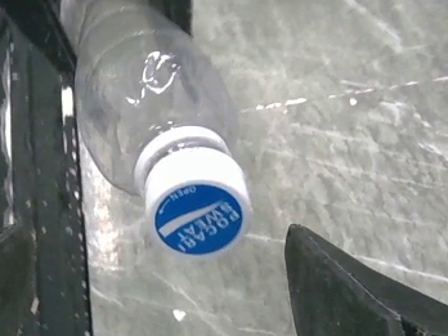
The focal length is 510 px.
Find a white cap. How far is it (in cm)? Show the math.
Position in the image: (197, 202)
Opposite edges: (185, 149), (206, 255)
Apparent size = √((206 − 185)² + (255 − 149)²) = 108 px
Actual size ≈ 3.1 cm
Depth = focal length × actual size ÷ apparent size = 510 × 3.1 ÷ 108 = 14.6 cm
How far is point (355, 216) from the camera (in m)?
0.426
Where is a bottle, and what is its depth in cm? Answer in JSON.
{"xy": [155, 106], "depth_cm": 16.6}
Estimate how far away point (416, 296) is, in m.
0.092
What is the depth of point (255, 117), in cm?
46.4
